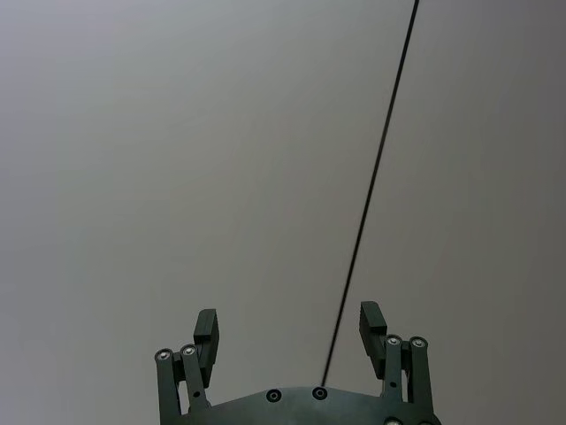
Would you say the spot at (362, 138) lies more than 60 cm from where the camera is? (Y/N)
N
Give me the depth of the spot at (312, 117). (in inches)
14
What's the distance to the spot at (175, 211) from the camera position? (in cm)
38
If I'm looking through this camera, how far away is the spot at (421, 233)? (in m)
0.33
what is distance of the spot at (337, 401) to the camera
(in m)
0.10
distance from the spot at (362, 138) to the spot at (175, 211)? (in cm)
21
